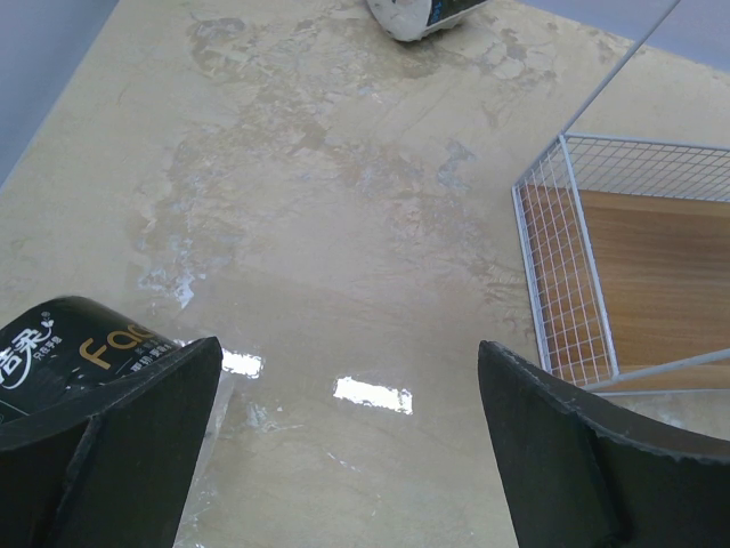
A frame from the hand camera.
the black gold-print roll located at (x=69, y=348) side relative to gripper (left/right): Left
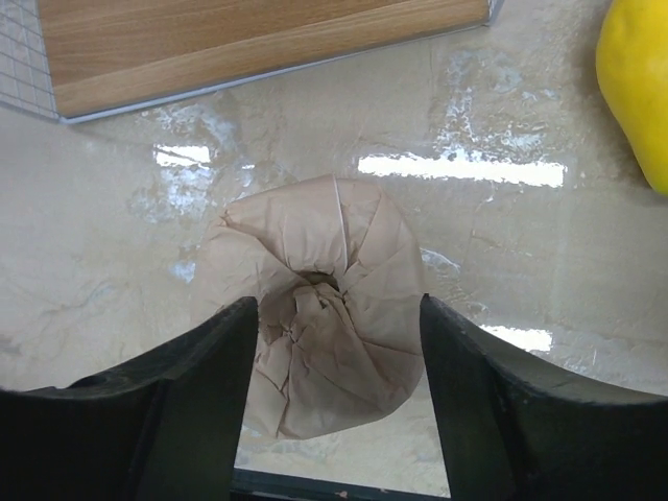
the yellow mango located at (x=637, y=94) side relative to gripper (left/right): Right
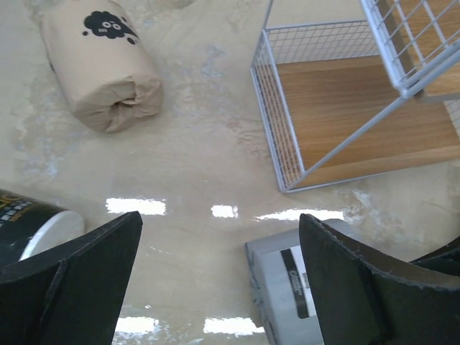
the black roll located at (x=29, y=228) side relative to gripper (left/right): Left
